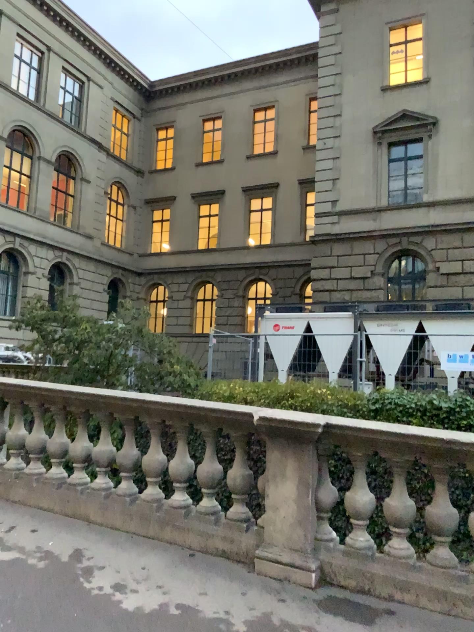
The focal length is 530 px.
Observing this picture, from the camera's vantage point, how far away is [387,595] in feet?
10.7

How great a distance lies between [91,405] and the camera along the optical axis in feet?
14.6

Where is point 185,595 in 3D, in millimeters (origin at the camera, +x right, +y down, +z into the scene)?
(-304, 1706, 3141)

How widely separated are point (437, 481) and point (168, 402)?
2.00m

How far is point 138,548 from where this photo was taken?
3752 mm

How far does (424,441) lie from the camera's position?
325 cm

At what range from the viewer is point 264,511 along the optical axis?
3.62 m

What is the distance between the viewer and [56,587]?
311 centimetres

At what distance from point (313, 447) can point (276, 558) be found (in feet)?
2.49

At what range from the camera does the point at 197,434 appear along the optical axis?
409cm

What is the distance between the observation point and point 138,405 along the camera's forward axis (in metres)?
4.22

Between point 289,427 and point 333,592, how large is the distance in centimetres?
104

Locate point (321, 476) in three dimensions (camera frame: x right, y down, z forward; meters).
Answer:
(0.58, 1.14, 3.59)

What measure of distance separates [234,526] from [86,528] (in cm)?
118

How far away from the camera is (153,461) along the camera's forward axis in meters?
4.17

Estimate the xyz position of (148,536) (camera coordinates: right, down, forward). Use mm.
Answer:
(-660, 1702, 3953)
